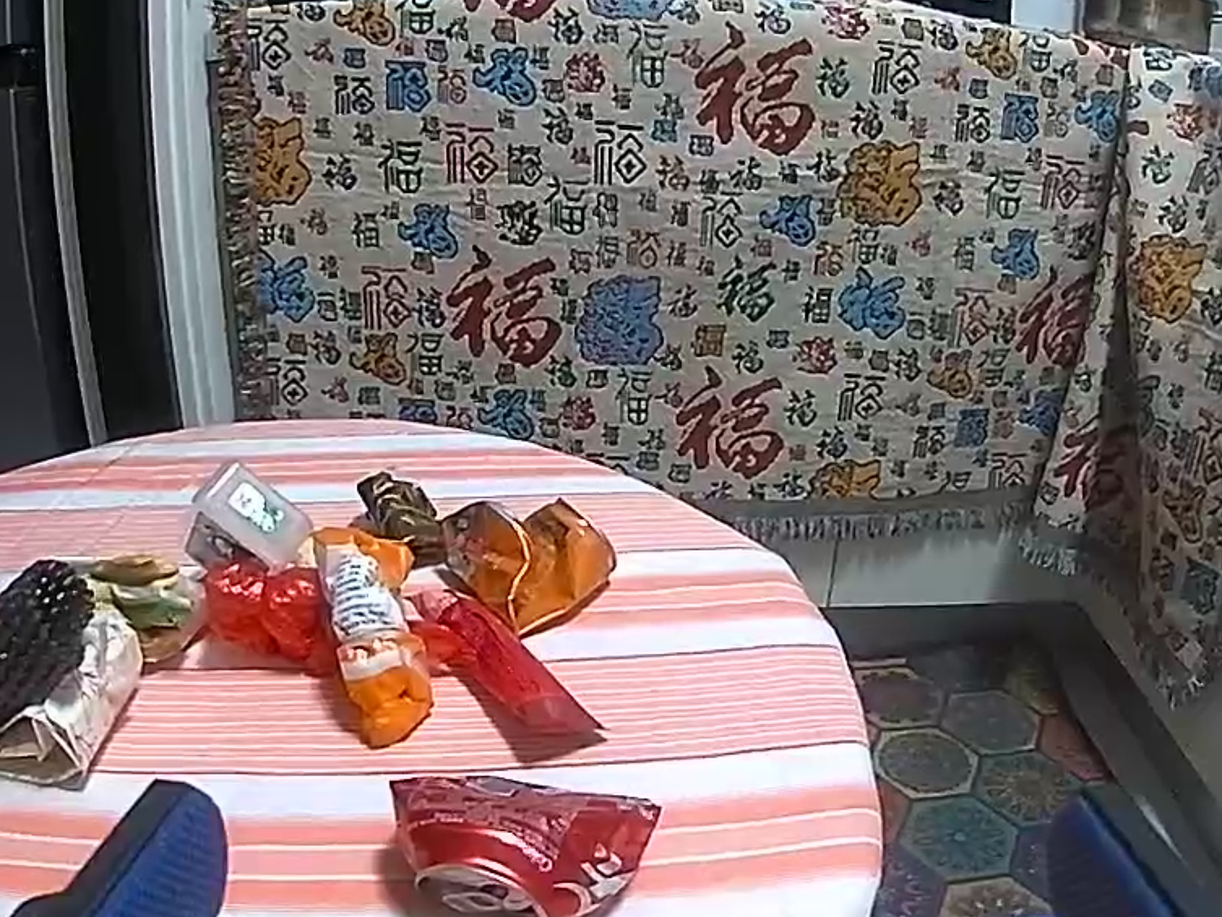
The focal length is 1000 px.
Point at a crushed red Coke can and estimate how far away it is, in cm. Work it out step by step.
Position in the image: (492, 844)
Edge pixels: (398, 834), (636, 871)
Size in the image = sqrt((636 - 398)^2 + (871 - 834)^2) = 241 px
Real size: about 8.4 cm
Depth = focal length * real size / size in the image = 1000 * 8.4 / 241 = 34.9 cm
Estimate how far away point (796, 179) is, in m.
0.98
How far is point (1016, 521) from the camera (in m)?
1.20
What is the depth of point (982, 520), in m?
1.19
